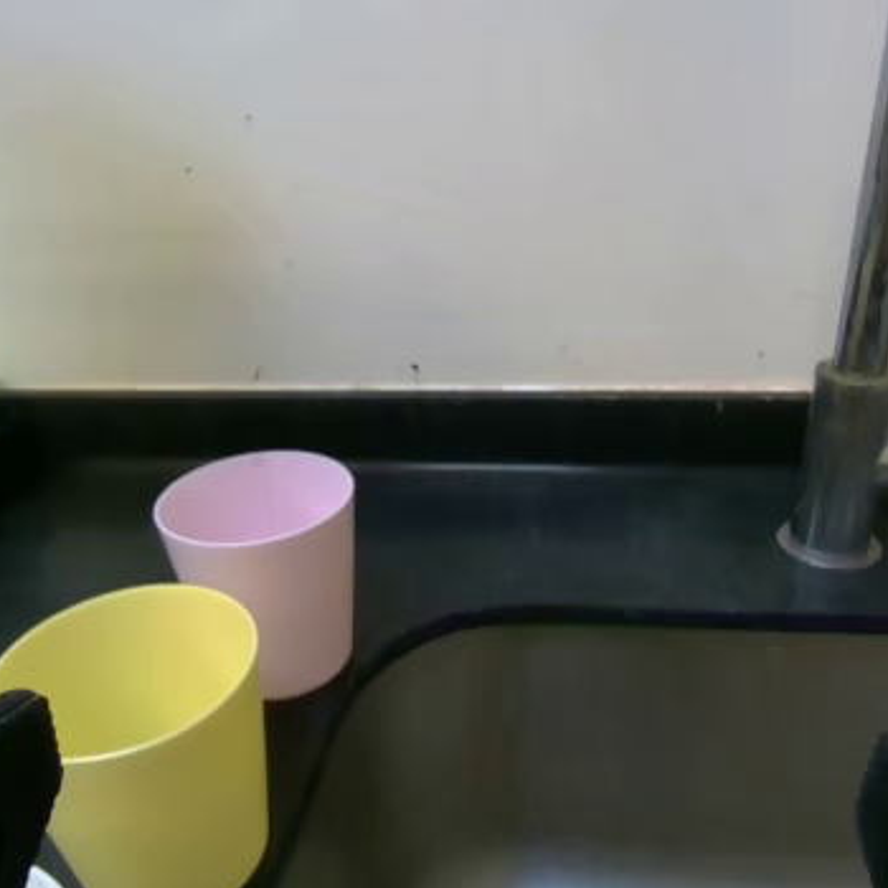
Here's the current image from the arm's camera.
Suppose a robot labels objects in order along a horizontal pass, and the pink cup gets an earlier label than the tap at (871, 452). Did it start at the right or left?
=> left
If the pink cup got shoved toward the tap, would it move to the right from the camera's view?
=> yes
